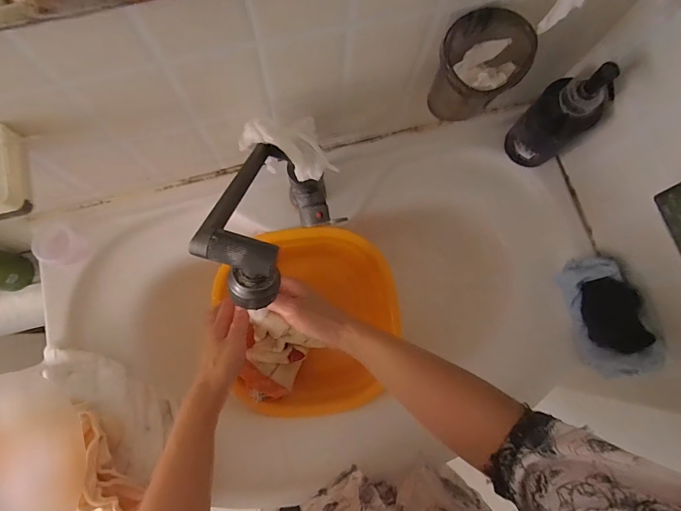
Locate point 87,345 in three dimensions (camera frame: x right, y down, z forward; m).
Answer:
(-0.372, 0.133, 0.537)

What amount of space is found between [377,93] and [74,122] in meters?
0.353

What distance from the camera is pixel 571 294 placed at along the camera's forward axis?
0.555 metres

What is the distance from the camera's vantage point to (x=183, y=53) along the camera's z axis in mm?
332

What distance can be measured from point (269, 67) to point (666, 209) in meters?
0.446

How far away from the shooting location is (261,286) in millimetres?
317

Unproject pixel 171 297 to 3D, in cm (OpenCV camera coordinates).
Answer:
(-26.4, 6.6, 57.3)

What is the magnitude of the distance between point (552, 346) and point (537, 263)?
13.0cm

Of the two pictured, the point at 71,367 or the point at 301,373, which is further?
the point at 301,373

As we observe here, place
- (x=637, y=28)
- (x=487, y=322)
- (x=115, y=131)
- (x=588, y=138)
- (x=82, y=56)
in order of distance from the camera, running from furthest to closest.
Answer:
1. (x=487, y=322)
2. (x=588, y=138)
3. (x=637, y=28)
4. (x=115, y=131)
5. (x=82, y=56)

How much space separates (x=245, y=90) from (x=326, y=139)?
18.0 centimetres

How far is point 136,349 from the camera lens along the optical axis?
55.5 cm

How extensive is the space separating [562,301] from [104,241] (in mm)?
696

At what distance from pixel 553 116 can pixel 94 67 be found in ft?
1.815

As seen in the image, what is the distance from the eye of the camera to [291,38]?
1.146ft

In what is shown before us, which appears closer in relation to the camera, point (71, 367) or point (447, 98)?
point (447, 98)

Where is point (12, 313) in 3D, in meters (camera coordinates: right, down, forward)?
(-0.577, 0.101, 0.641)

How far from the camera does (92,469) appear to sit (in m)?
0.373

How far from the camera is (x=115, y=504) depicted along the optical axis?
14.47 inches

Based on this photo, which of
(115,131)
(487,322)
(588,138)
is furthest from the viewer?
(487,322)

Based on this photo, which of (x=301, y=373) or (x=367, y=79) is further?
(x=301, y=373)

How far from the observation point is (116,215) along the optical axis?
1.815 ft

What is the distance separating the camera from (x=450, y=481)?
0.478m
